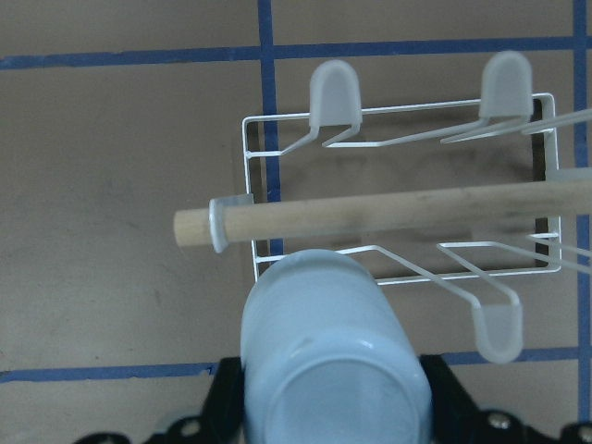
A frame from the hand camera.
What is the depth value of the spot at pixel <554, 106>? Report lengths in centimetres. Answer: roughly 32.4 cm
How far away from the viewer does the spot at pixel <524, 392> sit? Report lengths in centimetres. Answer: roughly 34.1 cm
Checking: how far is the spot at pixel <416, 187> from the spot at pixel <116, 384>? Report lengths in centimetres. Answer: roughly 28.1 cm
